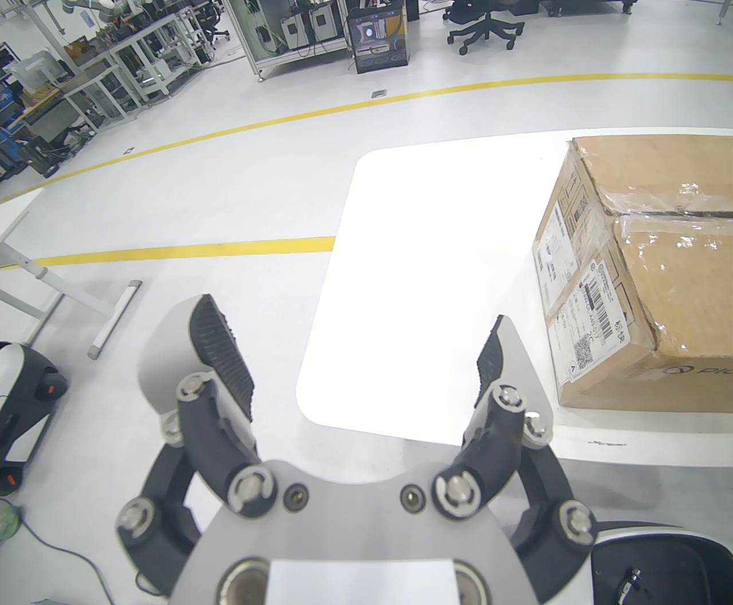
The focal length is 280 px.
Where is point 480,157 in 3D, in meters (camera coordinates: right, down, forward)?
(0.249, -0.296, 0.532)

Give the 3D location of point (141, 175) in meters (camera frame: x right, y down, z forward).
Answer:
(-1.957, -1.195, 2.381)

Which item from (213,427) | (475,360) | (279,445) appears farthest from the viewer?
(279,445)

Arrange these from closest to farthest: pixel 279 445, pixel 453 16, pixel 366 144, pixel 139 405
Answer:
pixel 279 445 → pixel 139 405 → pixel 366 144 → pixel 453 16

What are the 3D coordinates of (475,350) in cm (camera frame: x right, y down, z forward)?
(15.4, 5.7, 34.9)

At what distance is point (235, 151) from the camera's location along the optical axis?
7.117 feet

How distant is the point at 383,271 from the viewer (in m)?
0.45

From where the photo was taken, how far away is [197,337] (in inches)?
3.57

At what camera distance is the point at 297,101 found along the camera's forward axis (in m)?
2.43

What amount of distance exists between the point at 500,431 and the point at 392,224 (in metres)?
0.46

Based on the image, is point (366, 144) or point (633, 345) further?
point (366, 144)

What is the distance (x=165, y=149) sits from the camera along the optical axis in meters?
2.56

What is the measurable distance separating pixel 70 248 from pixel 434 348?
292.4cm

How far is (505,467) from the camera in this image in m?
0.07

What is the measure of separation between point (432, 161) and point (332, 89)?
98.74 inches

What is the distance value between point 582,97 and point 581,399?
7.474 feet

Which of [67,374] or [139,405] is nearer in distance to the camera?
[139,405]

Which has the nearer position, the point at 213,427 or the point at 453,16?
the point at 213,427

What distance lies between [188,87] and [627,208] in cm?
510.8

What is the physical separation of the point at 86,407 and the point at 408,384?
5.233ft

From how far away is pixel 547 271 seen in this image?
1.126 feet

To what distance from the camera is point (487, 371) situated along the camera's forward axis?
0.10 metres

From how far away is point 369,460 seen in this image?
0.84 meters
